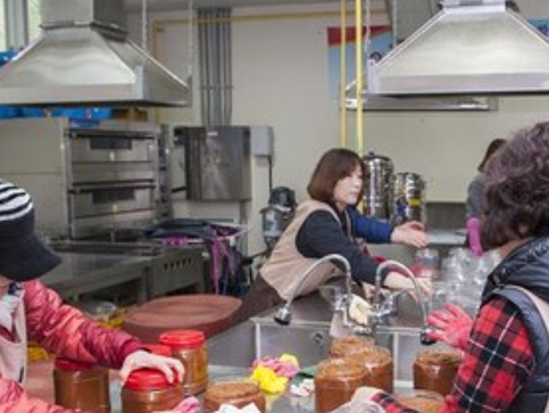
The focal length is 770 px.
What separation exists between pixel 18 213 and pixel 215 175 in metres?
6.49

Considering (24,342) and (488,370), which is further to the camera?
(24,342)

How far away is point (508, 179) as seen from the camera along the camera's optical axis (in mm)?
1451

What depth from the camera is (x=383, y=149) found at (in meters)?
7.86

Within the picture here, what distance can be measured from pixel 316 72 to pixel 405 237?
413 centimetres

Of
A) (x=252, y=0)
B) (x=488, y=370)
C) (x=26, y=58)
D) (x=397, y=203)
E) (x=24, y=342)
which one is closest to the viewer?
(x=488, y=370)

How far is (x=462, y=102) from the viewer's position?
18.0 feet

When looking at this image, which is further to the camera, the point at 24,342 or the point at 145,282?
the point at 145,282

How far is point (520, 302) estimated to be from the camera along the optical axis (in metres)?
1.33

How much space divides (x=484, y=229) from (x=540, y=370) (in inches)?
12.8

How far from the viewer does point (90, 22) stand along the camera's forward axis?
4.96 meters

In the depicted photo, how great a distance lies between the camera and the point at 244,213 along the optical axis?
27.8 ft

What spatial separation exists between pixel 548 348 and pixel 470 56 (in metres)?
2.62

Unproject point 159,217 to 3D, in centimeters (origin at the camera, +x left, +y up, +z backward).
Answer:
(100, -11, -718)

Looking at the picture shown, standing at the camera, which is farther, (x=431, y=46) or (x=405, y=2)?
(x=405, y=2)

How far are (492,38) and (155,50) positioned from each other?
5.67 m

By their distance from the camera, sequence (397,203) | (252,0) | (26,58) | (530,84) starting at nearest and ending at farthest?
1. (530,84)
2. (26,58)
3. (397,203)
4. (252,0)

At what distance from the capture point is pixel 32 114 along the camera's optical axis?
22.3 feet

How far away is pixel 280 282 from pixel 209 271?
10.3 feet

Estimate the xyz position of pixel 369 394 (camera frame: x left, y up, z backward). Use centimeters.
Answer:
(-21, -41, -167)

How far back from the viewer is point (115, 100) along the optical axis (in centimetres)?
456

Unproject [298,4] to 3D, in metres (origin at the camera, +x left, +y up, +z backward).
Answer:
(-0.27, 2.06, -8.11)

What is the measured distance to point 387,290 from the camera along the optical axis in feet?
9.84
